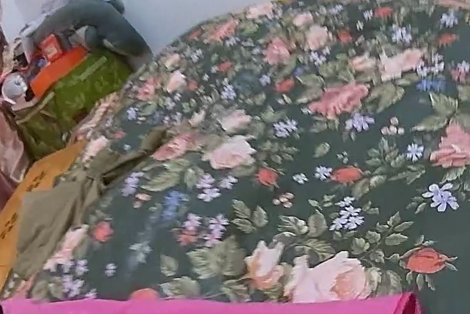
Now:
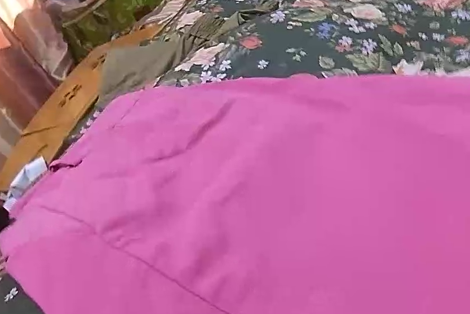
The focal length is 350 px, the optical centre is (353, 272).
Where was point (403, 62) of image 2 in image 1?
[261, 247]
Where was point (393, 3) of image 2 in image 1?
[273, 122]
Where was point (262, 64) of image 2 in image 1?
[110, 269]
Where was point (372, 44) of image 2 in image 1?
[221, 223]
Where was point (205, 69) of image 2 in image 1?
[66, 272]
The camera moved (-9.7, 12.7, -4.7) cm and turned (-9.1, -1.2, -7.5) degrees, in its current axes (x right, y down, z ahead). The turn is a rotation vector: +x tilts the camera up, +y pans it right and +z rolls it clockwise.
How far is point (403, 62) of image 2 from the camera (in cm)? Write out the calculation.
Same point in image 1: (261, 247)
Lens distortion: too large to triangulate
Depth ≈ 27.1 cm
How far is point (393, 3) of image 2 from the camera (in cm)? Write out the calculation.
Same point in image 1: (273, 122)
Lens distortion: too large to triangulate
Depth ≈ 32.9 cm
